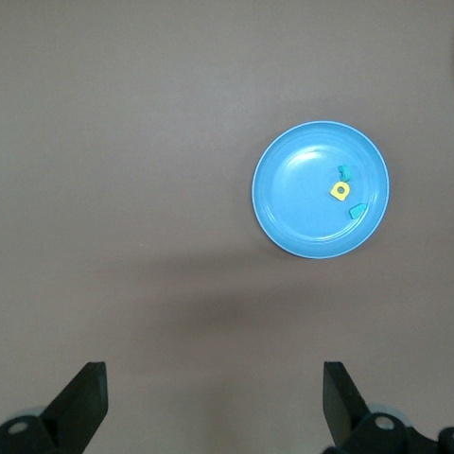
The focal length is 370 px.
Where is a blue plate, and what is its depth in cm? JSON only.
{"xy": [303, 218], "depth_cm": 54.8}
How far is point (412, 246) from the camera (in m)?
0.562
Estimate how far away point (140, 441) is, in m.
0.616
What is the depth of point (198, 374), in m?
0.595
